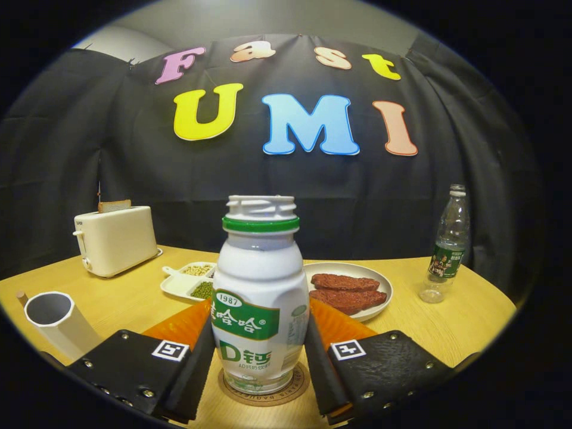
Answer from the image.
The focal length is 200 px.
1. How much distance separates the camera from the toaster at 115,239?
0.323 meters
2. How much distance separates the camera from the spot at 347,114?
0.621 meters
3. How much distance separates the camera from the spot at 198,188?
0.682 meters
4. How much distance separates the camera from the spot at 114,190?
0.749 meters
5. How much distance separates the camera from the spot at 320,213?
0.660 meters
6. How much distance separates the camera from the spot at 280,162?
0.648 meters
